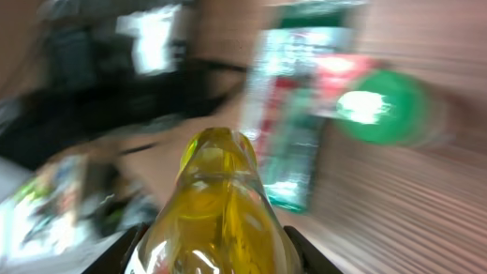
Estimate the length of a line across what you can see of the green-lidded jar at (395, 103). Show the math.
Actual size ~ 6.0 cm
Edge pixels: (394, 144), (396, 72)
Apparent size = sqrt((396 - 394)**2 + (144 - 72)**2) = 72 px
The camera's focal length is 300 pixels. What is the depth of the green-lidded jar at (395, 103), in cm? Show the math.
Distance = focal length * actual size / apparent size = 300 * 6.0 / 72 = 25.0 cm
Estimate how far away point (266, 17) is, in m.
0.499
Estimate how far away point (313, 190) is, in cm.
40.4
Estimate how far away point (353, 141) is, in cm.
36.3
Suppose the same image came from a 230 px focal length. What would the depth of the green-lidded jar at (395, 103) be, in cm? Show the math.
Distance = focal length * actual size / apparent size = 230 * 6.0 / 72 = 19.2 cm
